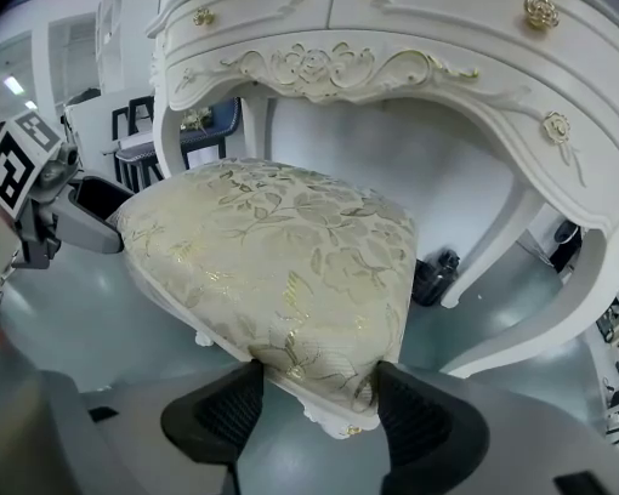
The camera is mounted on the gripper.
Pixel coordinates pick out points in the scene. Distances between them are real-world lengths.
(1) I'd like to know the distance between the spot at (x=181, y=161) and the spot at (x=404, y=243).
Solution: Approx. 59.8 centimetres.
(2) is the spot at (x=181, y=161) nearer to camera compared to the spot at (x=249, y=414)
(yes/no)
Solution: No.
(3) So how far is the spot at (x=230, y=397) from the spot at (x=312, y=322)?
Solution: Approx. 5.0 centimetres.
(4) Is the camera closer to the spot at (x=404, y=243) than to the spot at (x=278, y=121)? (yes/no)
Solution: Yes.
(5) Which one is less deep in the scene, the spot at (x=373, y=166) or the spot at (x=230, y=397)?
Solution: The spot at (x=230, y=397).
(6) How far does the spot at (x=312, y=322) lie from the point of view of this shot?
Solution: Approx. 8.4 centimetres.
